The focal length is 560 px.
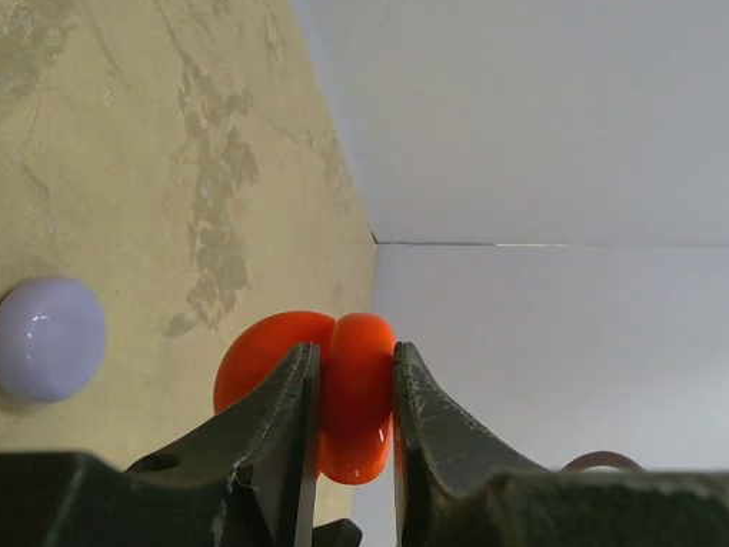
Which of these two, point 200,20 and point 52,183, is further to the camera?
point 200,20

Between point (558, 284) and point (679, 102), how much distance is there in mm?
379

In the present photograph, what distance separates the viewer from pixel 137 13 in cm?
28.9

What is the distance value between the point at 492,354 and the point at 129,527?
90.2cm

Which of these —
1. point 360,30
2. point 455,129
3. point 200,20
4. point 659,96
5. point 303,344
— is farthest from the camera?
point 455,129

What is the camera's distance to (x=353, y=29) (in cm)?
57.3

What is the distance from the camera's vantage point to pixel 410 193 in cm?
86.0

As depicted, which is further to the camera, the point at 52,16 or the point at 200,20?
the point at 200,20

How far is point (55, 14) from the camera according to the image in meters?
0.234

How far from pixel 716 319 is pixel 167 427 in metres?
0.868

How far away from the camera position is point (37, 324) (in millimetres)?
207

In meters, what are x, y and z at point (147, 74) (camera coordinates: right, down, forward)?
(-0.116, -0.107, 0.299)

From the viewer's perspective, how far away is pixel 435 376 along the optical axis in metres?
0.901

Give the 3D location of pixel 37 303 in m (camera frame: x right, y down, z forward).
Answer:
(-0.121, 0.011, 0.209)

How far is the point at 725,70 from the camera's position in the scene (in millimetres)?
578

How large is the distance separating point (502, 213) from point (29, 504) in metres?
0.900

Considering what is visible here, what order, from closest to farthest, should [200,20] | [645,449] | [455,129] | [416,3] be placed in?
[200,20] → [416,3] → [455,129] → [645,449]

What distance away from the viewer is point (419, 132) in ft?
2.367

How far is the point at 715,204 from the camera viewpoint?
80.9cm

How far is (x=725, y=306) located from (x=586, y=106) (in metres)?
0.466

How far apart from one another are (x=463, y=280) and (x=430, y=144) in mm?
300

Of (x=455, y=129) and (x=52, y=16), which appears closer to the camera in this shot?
(x=52, y=16)

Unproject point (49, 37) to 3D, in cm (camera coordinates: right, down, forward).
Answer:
(-13.1, -9.8, 23.1)
